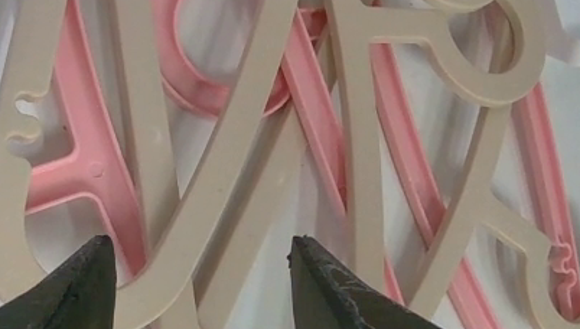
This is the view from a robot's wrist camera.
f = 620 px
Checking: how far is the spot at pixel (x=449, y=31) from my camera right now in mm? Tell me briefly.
Roughly 322 mm from the viewpoint.
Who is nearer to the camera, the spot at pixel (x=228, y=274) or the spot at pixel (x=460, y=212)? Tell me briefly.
The spot at pixel (x=228, y=274), I think.
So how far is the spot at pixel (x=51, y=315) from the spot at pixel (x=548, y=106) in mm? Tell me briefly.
Estimated: 358 mm.
